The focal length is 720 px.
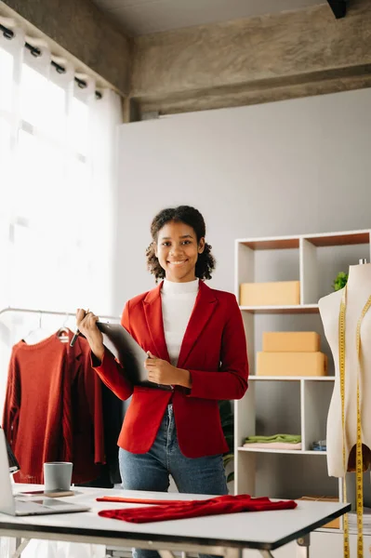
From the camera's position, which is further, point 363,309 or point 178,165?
point 178,165

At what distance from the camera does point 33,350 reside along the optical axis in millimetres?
3672

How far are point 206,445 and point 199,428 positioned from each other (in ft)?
0.19

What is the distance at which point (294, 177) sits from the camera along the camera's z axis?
4.53 metres

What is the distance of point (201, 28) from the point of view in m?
4.97

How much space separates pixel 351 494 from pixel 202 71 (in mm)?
2883

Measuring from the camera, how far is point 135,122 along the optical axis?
5078 mm

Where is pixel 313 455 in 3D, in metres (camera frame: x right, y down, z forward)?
(0.75, 1.03, 4.23)

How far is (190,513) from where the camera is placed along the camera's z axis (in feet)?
5.32

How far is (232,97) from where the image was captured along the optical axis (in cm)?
502

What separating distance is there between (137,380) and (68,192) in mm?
2361

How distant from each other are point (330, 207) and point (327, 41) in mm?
1088

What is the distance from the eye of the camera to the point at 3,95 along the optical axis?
397cm

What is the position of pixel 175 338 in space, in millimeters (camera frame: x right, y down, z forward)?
(-34, 197, 2416)

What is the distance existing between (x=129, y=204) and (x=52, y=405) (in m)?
1.83

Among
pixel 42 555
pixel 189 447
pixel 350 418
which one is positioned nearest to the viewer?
pixel 189 447

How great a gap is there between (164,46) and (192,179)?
3.38ft

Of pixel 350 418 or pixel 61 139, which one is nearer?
pixel 350 418

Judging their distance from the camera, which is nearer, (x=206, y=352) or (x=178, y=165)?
(x=206, y=352)

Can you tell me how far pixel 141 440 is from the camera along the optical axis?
2.23 metres

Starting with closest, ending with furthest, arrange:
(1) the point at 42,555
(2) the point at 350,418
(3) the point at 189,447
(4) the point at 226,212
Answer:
(3) the point at 189,447
(2) the point at 350,418
(1) the point at 42,555
(4) the point at 226,212

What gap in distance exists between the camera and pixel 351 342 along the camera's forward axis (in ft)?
9.36

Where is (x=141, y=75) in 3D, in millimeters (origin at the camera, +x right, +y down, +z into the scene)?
(-310, -1442, 5137)
